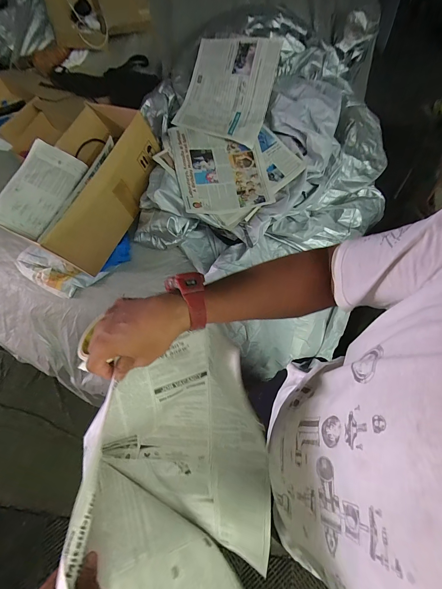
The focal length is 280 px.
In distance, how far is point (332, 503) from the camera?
0.957ft

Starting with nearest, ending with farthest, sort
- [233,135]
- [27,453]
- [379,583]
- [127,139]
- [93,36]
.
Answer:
[379,583], [127,139], [233,135], [93,36], [27,453]

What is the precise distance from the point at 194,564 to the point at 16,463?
1.19 meters

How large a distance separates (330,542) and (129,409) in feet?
1.02

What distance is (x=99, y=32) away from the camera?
3.922 ft

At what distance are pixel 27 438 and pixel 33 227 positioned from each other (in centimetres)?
108.0

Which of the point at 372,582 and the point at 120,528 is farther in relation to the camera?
the point at 120,528

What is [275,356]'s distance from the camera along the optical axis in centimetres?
98.6

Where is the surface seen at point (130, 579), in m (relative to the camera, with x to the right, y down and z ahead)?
(-0.140, 0.441, 0.438)

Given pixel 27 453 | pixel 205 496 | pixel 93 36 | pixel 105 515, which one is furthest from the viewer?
pixel 27 453

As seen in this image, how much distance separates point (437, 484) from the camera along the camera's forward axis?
7.48 inches

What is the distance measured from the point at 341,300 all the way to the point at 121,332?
0.27m

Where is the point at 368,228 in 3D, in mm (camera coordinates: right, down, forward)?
(539, -243, 1039)

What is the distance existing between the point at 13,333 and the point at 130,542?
86.7 centimetres

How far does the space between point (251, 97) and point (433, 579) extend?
1.02 metres

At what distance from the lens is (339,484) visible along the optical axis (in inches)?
11.34

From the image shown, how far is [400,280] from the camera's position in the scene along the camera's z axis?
0.944 feet

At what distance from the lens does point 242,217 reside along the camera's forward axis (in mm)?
834

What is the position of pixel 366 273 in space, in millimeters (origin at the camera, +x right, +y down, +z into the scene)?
(159, -23, 310)

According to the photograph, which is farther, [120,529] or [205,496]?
[205,496]

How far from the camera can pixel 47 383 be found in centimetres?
141.1

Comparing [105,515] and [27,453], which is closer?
[105,515]

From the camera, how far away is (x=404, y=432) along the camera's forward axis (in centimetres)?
22.1
